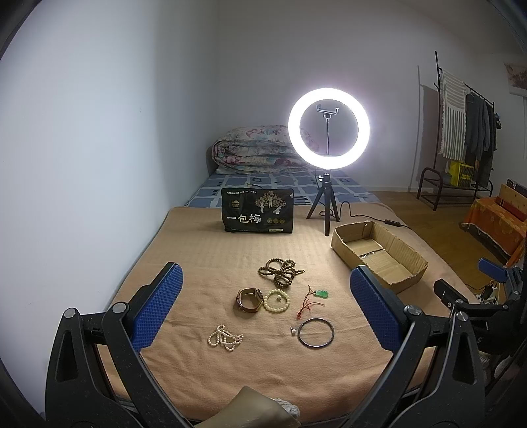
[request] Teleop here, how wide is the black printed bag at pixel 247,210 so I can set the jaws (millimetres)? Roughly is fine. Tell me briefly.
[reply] 144 mm
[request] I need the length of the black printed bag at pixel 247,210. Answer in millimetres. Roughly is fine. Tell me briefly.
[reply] My estimate is 237 mm.
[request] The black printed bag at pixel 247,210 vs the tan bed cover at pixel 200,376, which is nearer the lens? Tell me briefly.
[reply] The tan bed cover sits closer.
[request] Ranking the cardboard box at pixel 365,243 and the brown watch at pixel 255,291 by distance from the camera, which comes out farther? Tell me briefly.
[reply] It would be the cardboard box.
